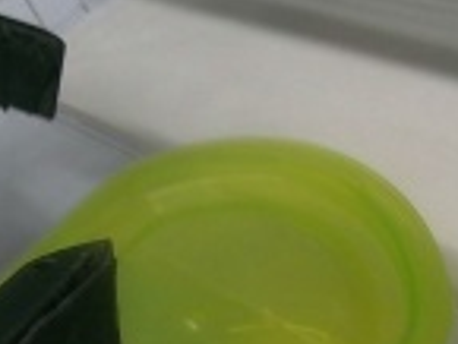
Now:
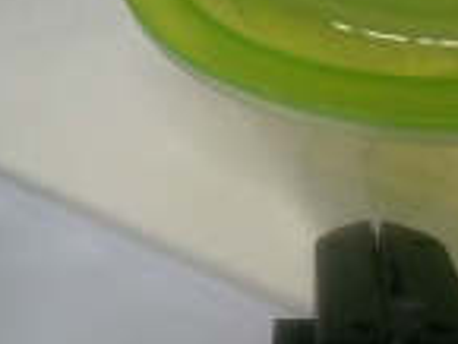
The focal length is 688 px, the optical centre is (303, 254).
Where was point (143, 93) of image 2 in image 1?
[200, 84]
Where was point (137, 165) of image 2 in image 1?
[189, 126]
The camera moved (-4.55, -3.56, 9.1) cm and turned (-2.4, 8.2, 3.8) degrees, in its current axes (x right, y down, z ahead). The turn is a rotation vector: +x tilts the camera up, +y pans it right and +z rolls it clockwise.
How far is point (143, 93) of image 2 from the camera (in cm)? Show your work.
In image 1: (200, 84)
Lens distortion: small
With the camera's turn undone = (200, 84) rotated by (2.4, -8.2, -3.8) degrees = (82, 58)
Parallax in x = 82 - 143 = -61 px
Pixels from centre = 82 - 303 = -221 px
Depth = (focal length * move right - pixels from centre * move ahead) / parallax = (688 * (-4.55) - (-221) * 9.1) / (-61) = (-3130.4 - (-2011.1)) / (-61) = -1119.3 / (-61) = 18.3 cm
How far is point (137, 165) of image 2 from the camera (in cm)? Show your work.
In image 1: (189, 126)
Lens distortion: small
With the camera's turn undone = (189, 126) rotated by (2.4, -8.2, -3.8) degrees = (73, 102)
Parallax in x = 73 - 137 = -64 px
Pixels from centre = 73 - 303 = -230 px
Depth = (focal length * move right - pixels from centre * move ahead) / parallax = (688 * (-4.55) - (-230) * 9.1) / (-64) = (-3130.4 - (-2093)) / (-64) = -1037.4 / (-64) = 16.2 cm
